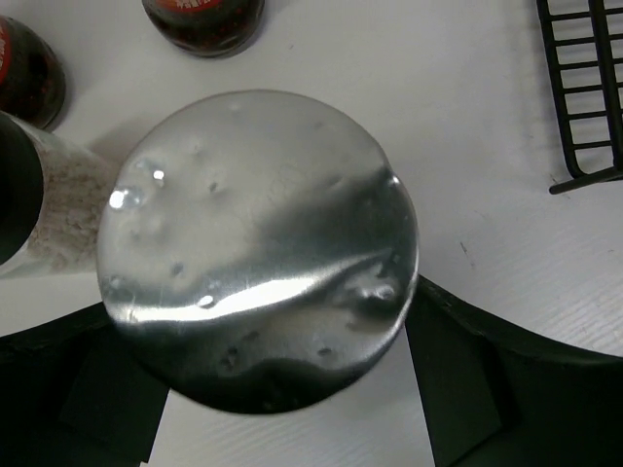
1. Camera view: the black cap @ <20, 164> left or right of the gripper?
Left.
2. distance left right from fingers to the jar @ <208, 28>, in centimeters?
Left 4.7 cm.
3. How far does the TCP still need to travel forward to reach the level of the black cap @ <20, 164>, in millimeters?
About 13 mm.
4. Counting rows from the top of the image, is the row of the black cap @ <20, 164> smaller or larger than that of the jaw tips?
Smaller.
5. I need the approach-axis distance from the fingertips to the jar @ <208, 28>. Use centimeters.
About 12.3 cm.
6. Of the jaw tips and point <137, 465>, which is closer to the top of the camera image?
The jaw tips.
